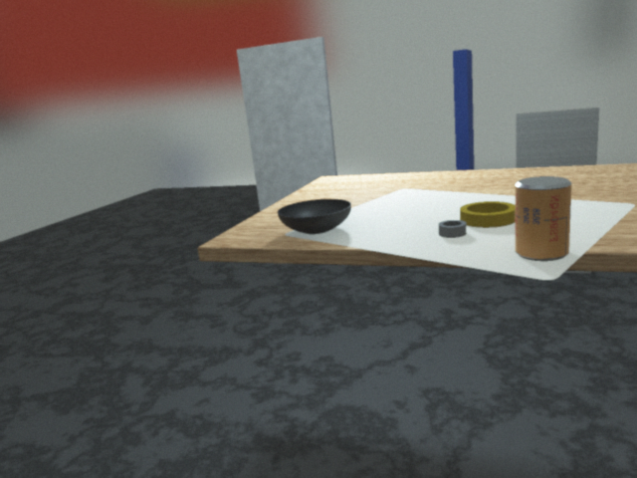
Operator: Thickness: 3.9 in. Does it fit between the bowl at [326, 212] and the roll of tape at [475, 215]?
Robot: Yes
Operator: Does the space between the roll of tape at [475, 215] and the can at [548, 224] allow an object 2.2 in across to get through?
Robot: Yes
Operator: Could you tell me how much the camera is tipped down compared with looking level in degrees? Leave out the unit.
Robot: 17
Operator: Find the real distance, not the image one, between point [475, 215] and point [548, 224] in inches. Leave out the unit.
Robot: 8.3
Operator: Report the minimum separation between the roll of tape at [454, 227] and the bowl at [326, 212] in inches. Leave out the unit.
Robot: 6.7
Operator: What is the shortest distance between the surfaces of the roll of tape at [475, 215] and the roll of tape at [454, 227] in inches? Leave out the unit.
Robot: 1.1
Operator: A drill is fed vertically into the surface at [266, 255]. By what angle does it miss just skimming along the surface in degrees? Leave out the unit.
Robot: 0
